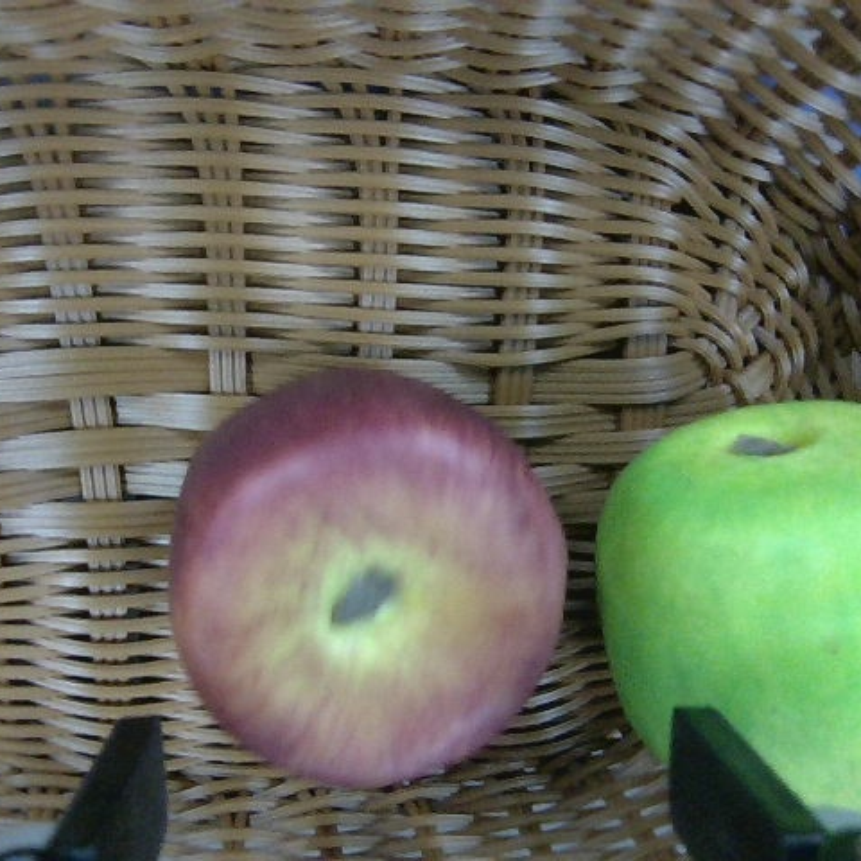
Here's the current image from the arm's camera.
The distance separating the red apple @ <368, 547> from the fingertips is 2 inches.
